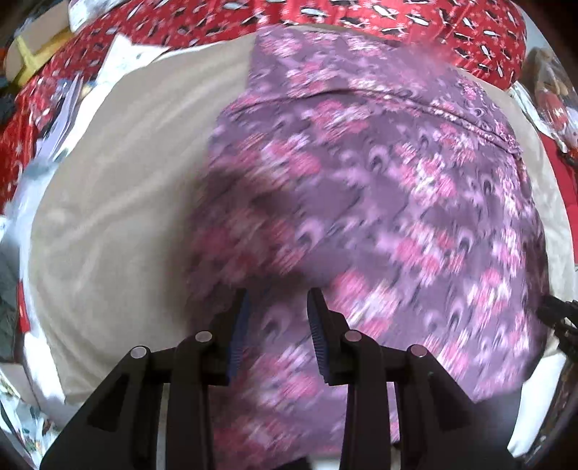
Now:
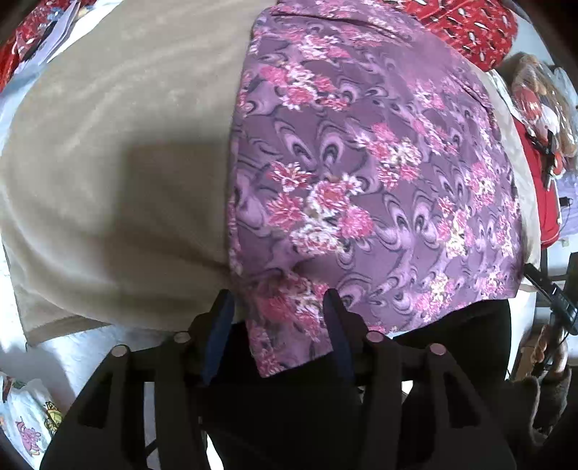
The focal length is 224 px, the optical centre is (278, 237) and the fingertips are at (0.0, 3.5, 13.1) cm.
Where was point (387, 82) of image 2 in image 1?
[369, 196]
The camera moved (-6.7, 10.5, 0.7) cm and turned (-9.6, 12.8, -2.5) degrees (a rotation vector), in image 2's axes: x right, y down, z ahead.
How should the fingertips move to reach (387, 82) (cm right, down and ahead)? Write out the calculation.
Match in image 1: (369, 196)
Lens distortion: too large to triangulate
Estimated depth ≈ 18.0 cm
Right of the camera ≈ 12.0 cm
Down from the camera ≈ -17.0 cm
Offset = (right, down, depth) - fingertips = (12.0, -17.0, 18.0) - (0.0, 3.5, 13.1) = (12.0, -20.5, 4.9) cm
Is that point where the fingertips would close? no
